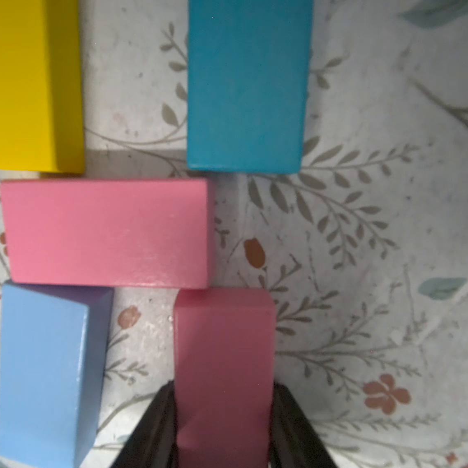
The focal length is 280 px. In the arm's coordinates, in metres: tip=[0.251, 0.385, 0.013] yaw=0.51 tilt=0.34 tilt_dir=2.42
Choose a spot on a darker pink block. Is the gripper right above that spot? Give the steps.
Darker pink block: at (224, 341)
Spot straight below the gripper: (228, 399)
Error right in the image ≈ 0.000 m
Error up in the image ≈ 0.025 m
Image right, in the arm's axes = (cos(yaw), sin(yaw)) = (cos(0.51), sin(0.51)) = (0.873, 0.488)
Image up, in the arm's axes = (-sin(yaw), cos(yaw)) = (-0.488, 0.873)
Move = error right * image right + error up * image up = 0.000 * (0.873, 0.488) + 0.025 * (-0.488, 0.873) = (-0.012, 0.022) m
New position = tip + move = (0.251, 0.385) + (-0.012, 0.022) = (0.239, 0.407) m
Distance to move = sqrt((-0.012)^2 + 0.022^2) = 0.025 m
Lined up (within 0.02 m)? 0.025 >= 0.02, so no
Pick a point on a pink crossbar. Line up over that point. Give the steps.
Pink crossbar: at (104, 232)
Spot straight below the gripper: (228, 399)
Error right in the image ≈ -0.034 m
Error up in the image ≈ 0.054 m
Image right, in the arm's axes = (cos(yaw), sin(yaw)) = (cos(0.51), sin(0.51)) = (0.873, 0.488)
Image up, in the arm's axes = (-sin(yaw), cos(yaw)) = (-0.488, 0.873)
Move = error right * image right + error up * image up = -0.034 * (0.873, 0.488) + 0.054 * (-0.488, 0.873) = (-0.056, 0.031) m
New position = tip + move = (0.251, 0.385) + (-0.056, 0.031) = (0.195, 0.416) m
Distance to move = sqrt((-0.056)^2 + 0.031^2) = 0.064 m
Lined up before the move (within 0.02 m)? 0.064 >= 0.02, so no
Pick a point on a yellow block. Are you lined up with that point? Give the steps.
Yellow block: at (15, 85)
Spot straight below the gripper: (228, 399)
Error right in the image ≈ -0.056 m
Error up in the image ≈ 0.091 m
Image right, in the arm's axes = (cos(yaw), sin(yaw)) = (cos(0.51), sin(0.51)) = (0.873, 0.488)
Image up, in the arm's axes = (-sin(yaw), cos(yaw)) = (-0.488, 0.873)
Move = error right * image right + error up * image up = -0.056 * (0.873, 0.488) + 0.091 * (-0.488, 0.873) = (-0.093, 0.052) m
New position = tip + move = (0.251, 0.385) + (-0.093, 0.052) = (0.158, 0.437) m
Distance to move = sqrt((-0.093)^2 + 0.052^2) = 0.107 m
Lined up (within 0.02 m)? 0.107 >= 0.02, so no
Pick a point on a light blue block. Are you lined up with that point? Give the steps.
Light blue block: at (48, 381)
Spot straight below the gripper: (228, 399)
Error right in the image ≈ -0.057 m
Error up in the image ≈ 0.009 m
Image right, in the arm's axes = (cos(yaw), sin(yaw)) = (cos(0.51), sin(0.51)) = (0.873, 0.488)
Image up, in the arm's axes = (-sin(yaw), cos(yaw)) = (-0.488, 0.873)
Move = error right * image right + error up * image up = -0.057 * (0.873, 0.488) + 0.009 * (-0.488, 0.873) = (-0.054, -0.020) m
New position = tip + move = (0.251, 0.385) + (-0.054, -0.020) = (0.197, 0.365) m
Distance to move = sqrt((-0.054)^2 + (-0.020)^2) = 0.058 m
Lined up (within 0.02 m)? 0.058 >= 0.02, so no
